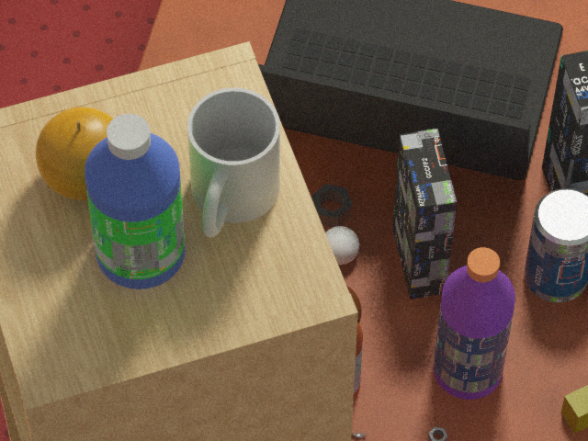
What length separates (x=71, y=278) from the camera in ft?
5.720

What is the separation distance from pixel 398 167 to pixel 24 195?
2.036ft

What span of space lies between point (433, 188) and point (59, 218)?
0.564m

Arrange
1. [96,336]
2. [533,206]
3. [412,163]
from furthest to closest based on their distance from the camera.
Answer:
1. [533,206]
2. [412,163]
3. [96,336]

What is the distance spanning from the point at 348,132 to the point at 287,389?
2.255ft

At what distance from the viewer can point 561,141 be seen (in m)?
2.358

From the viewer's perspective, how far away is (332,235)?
7.799ft

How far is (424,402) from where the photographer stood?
2320 millimetres

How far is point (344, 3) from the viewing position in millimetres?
2563

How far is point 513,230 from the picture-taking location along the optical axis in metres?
2.426

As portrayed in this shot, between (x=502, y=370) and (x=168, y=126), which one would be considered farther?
(x=502, y=370)

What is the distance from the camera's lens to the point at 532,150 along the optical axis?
2.465 metres

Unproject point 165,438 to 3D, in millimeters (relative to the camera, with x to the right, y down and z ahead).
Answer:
(-99, 168, 1798)

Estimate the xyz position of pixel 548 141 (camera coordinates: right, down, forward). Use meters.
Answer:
(0.263, -0.082, 2.414)

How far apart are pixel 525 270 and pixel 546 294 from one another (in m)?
0.033

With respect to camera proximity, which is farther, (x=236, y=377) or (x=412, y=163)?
(x=412, y=163)

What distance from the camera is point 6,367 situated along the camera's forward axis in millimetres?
2012
